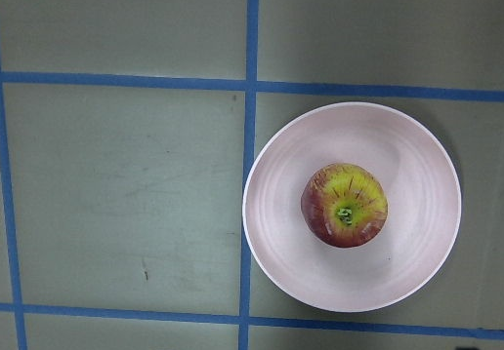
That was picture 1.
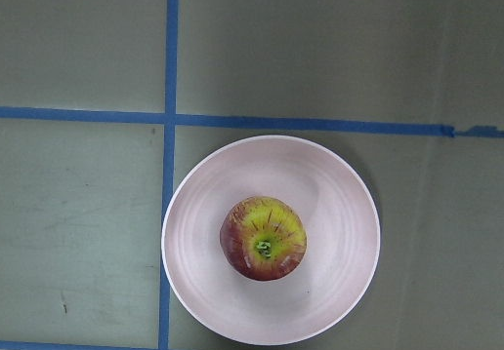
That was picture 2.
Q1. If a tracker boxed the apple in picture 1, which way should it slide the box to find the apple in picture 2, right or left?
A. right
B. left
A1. B

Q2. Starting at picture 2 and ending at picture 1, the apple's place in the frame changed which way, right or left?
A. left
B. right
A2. B

